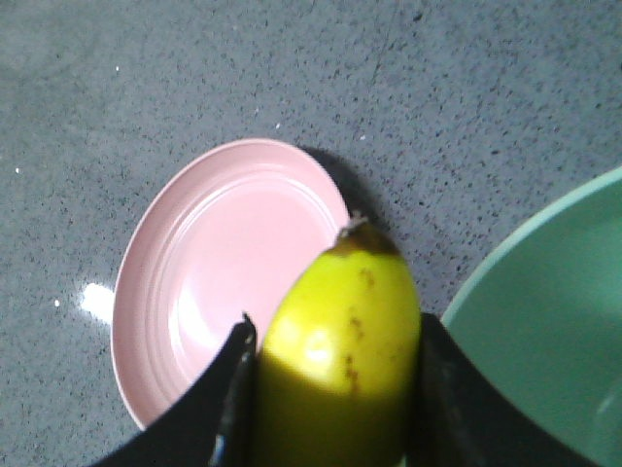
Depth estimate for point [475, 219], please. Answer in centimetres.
25.5 centimetres

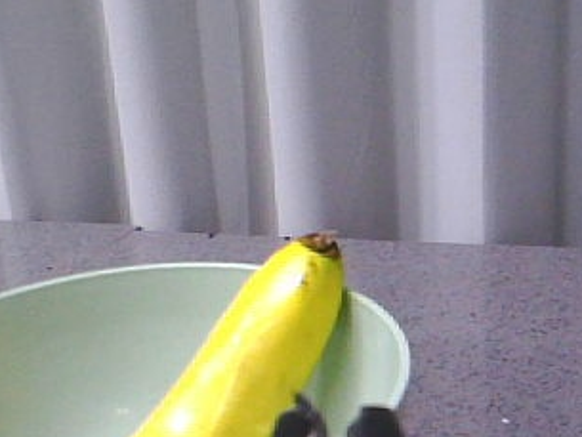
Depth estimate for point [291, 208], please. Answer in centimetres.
74.1 centimetres

